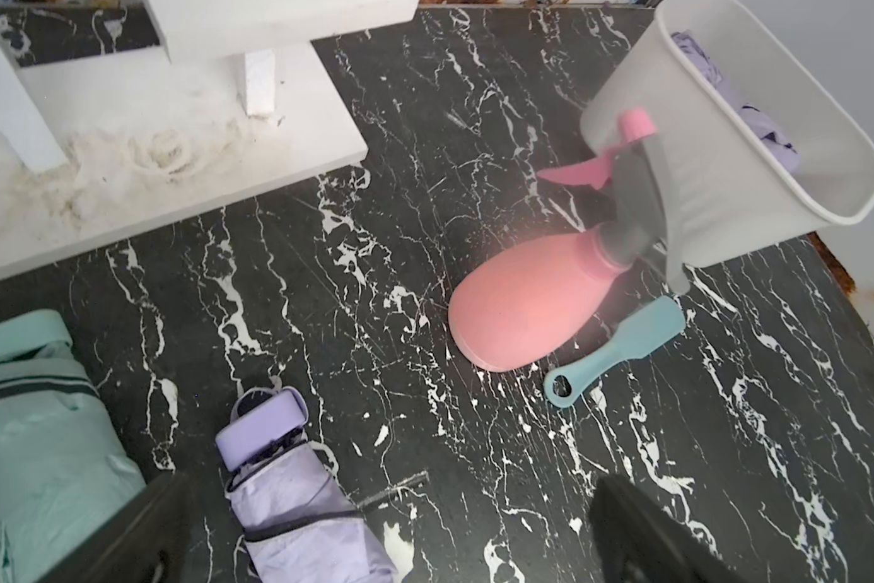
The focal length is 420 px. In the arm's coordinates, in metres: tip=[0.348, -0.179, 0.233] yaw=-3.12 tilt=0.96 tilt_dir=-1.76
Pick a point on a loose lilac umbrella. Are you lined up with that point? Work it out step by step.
Loose lilac umbrella: at (313, 542)
Where the gripper would land if lowered vertically: (309, 487)
Offset right in the picture ≈ 0.003 m
Offset up in the picture ≈ -0.025 m
Picture right, in the arm's axes = (cos(yaw), sin(yaw)) = (cos(-3.12), sin(-3.12)) = (-1.000, -0.022)
Picture up, in the arm's axes = (-sin(yaw), cos(yaw)) = (0.022, -1.000)
Move = offset right × picture right + offset up × picture up = 0.003 × (-1.000, -0.022) + (-0.025) × (0.022, -1.000) = (-0.004, 0.025) m
Goal = tip + move = (0.348, -0.179) + (-0.004, 0.025) = (0.344, -0.154) m
Length of the move = √((-0.004)² + 0.025²) = 0.025 m
Lined up (within 0.02 m)? 0.025 ≥ 0.02, so no
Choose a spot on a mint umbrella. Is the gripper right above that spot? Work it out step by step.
Mint umbrella: at (23, 431)
Where the gripper would land if lowered vertically: (309, 487)
Offset right in the picture ≈ -0.147 m
Offset up in the picture ≈ 0.025 m
Picture right, in the arm's axes = (cos(yaw), sin(yaw)) = (cos(-3.12), sin(-3.12)) = (-1.000, -0.022)
Picture up, in the arm's axes = (-sin(yaw), cos(yaw)) = (0.022, -1.000)
Move = offset right × picture right + offset up × picture up = -0.147 × (-1.000, -0.022) + 0.025 × (0.022, -1.000) = (0.148, -0.022) m
Goal = tip + move = (0.348, -0.179) + (0.148, -0.022) = (0.496, -0.201) m
Length of the move = √(0.148² + (-0.022)²) = 0.150 m
Lined up (within 0.02 m)? 0.150 ≥ 0.02, so no
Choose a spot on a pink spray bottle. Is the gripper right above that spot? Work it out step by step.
Pink spray bottle: at (528, 294)
Where the gripper would land if lowered vertically: (309, 487)
Offset right in the picture ≈ 0.126 m
Offset up in the picture ≈ 0.104 m
Picture right, in the arm's axes = (cos(yaw), sin(yaw)) = (cos(-3.12), sin(-3.12)) = (-1.000, -0.022)
Picture up, in the arm's axes = (-sin(yaw), cos(yaw)) = (0.022, -1.000)
Move = offset right × picture right + offset up × picture up = 0.126 × (-1.000, -0.022) + 0.104 × (0.022, -1.000) = (-0.124, -0.107) m
Goal = tip + move = (0.348, -0.179) + (-0.124, -0.107) = (0.224, -0.286) m
Length of the move = √((-0.124)² + (-0.107)²) = 0.164 m
Lined up (within 0.02 m)? 0.164 ≥ 0.02, so no
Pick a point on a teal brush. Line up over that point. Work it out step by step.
Teal brush: at (620, 347)
Where the gripper would land if lowered vertically: (309, 487)
Offset right in the picture ≈ 0.272 m
Offset up in the picture ≈ 0.103 m
Picture right, in the arm's axes = (cos(yaw), sin(yaw)) = (cos(-3.12), sin(-3.12)) = (-1.000, -0.022)
Picture up, in the arm's axes = (-sin(yaw), cos(yaw)) = (0.022, -1.000)
Move = offset right × picture right + offset up × picture up = 0.272 × (-1.000, -0.022) + 0.103 × (0.022, -1.000) = (-0.270, -0.109) m
Goal = tip + move = (0.348, -0.179) + (-0.270, -0.109) = (0.078, -0.288) m
Length of the move = √((-0.270)² + (-0.109)²) = 0.291 m
Already lined up (within 0.02 m)? 0.291 ≥ 0.02, so no
